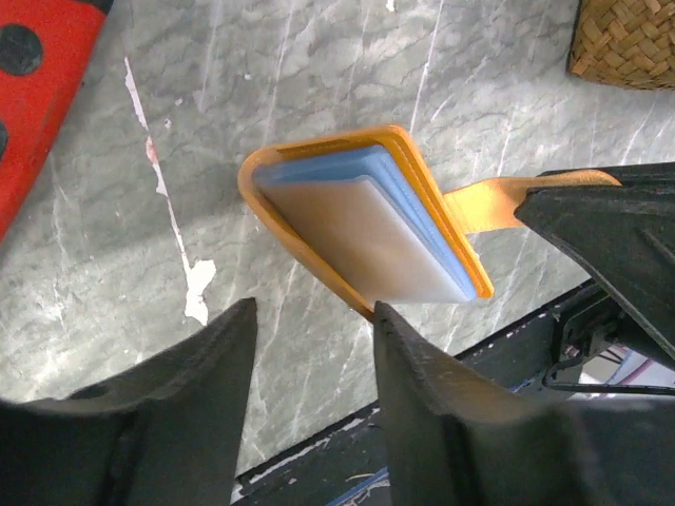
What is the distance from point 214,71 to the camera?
0.173 meters

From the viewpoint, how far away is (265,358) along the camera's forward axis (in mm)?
235

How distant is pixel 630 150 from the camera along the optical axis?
0.348 m

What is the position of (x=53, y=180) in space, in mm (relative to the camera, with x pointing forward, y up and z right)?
(158, 25, -100)

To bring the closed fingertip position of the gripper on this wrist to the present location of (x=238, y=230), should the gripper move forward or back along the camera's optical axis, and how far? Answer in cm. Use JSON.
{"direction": "forward", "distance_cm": 5.2}

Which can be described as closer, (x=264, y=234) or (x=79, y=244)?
(x=79, y=244)

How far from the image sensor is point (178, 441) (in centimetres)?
6.9

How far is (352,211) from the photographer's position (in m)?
0.162

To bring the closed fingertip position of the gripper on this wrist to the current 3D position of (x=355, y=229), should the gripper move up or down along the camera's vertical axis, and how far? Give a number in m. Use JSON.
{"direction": "up", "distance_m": 0.027}

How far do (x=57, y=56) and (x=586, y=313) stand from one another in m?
0.404

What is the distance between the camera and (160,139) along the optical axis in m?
0.171

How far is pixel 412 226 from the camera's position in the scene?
0.169 meters

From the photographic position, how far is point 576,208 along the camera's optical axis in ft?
0.466

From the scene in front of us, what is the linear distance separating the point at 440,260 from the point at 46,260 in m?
0.146

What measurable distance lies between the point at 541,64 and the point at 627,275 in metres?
0.166

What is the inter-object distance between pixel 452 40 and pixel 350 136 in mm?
111

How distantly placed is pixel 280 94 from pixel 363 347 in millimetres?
151

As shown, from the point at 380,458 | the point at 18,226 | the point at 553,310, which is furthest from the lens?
the point at 553,310

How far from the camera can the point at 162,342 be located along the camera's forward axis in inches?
7.93

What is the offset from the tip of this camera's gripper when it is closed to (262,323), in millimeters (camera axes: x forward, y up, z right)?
(77, -16, -30)

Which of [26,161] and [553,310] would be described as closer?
[26,161]

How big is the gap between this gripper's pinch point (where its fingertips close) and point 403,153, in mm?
59

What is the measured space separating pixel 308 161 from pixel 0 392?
14.9 cm

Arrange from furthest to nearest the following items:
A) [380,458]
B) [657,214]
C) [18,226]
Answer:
1. [380,458]
2. [18,226]
3. [657,214]

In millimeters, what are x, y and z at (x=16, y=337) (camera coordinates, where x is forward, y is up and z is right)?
(169, -32, -122)

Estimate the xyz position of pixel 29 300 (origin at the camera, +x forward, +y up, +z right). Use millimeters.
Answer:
(167, -18, -115)

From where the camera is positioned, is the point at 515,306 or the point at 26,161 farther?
the point at 515,306
